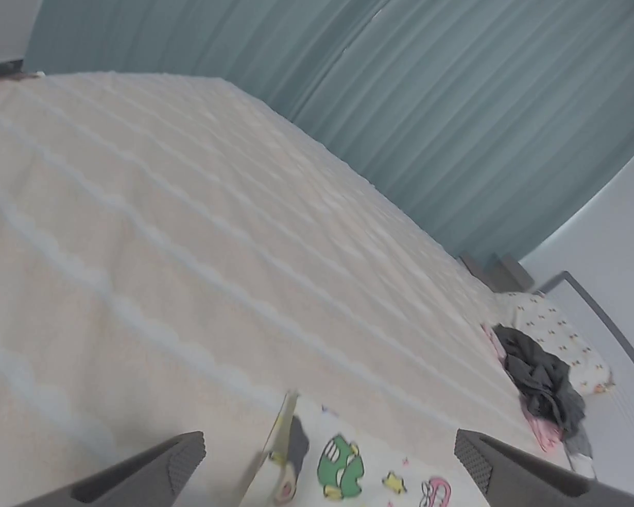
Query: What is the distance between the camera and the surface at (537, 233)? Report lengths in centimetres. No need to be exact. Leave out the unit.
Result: 149
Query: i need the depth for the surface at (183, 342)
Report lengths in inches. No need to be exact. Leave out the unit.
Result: 6
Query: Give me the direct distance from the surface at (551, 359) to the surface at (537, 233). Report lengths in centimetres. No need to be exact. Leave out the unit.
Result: 130
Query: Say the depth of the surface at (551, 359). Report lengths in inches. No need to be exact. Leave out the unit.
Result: 23
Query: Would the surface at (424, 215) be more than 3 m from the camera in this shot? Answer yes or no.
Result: no
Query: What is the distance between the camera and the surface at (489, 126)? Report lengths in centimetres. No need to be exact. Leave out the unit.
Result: 118
